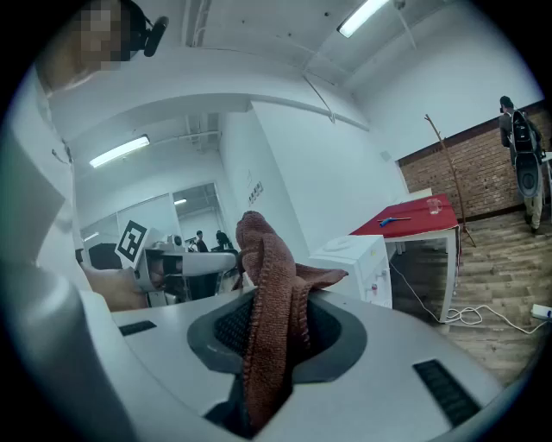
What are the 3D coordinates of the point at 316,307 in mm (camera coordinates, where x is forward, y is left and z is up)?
(72, -24, -54)

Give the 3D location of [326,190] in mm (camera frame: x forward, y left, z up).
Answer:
(1006, -390, 265)

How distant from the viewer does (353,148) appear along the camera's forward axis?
1.375 m

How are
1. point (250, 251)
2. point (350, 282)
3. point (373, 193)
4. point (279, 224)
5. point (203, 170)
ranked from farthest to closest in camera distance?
point (203, 170)
point (373, 193)
point (279, 224)
point (350, 282)
point (250, 251)

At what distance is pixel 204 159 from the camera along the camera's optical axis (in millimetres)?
2442

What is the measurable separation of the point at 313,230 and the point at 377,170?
5.403 feet

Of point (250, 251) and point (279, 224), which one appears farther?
point (279, 224)

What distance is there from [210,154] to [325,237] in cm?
293.9

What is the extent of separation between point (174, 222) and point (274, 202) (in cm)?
224.8

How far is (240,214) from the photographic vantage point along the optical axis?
239.2 centimetres

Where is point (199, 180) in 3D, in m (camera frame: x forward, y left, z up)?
(2.356, 1.609, 0.860)

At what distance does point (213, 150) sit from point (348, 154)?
2.713 m

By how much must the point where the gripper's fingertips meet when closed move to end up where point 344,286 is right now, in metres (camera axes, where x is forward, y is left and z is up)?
(0.356, -0.273, -0.202)

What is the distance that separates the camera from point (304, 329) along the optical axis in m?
0.068

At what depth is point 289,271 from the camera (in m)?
0.088

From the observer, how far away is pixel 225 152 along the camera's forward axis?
2.073 m

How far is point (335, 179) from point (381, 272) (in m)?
0.868

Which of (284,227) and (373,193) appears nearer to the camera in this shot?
(284,227)

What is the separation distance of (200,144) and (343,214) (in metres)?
2.996

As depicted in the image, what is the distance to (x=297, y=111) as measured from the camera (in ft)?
3.510

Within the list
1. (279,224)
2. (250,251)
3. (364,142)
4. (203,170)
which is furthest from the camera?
(203,170)

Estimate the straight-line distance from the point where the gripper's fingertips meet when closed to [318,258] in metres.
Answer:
0.506

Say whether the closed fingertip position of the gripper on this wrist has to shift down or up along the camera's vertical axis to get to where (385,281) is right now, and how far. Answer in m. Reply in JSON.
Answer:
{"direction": "down", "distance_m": 0.227}

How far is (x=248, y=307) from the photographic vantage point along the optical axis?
3.04 inches

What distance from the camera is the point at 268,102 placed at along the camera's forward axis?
0.939 m

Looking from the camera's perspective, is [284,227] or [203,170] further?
[203,170]

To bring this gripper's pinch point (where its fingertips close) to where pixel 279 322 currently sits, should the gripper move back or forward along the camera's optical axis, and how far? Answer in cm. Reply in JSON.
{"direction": "back", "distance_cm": 3.7}
